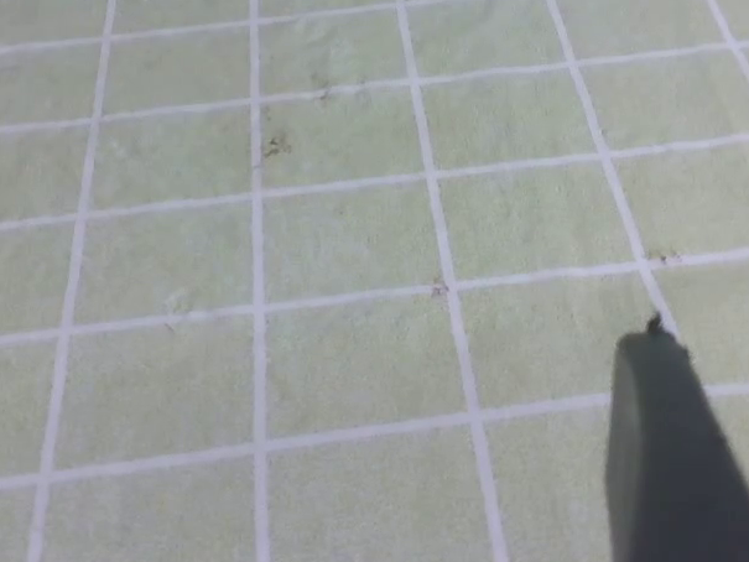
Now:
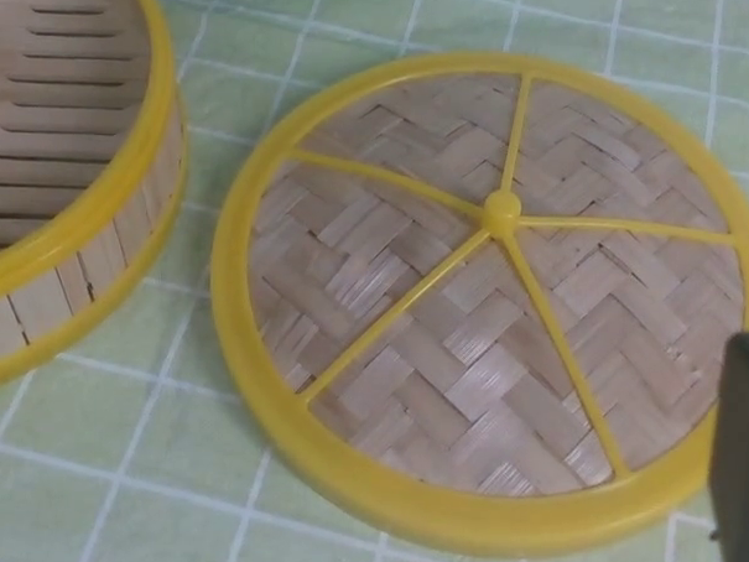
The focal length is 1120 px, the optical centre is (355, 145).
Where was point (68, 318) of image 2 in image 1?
out of view
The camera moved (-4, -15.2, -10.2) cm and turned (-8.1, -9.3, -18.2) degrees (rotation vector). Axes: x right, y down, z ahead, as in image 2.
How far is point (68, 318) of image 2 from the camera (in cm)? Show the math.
Same point in image 1: out of view, so can't triangulate
Depth by eye ≈ 43.2 cm
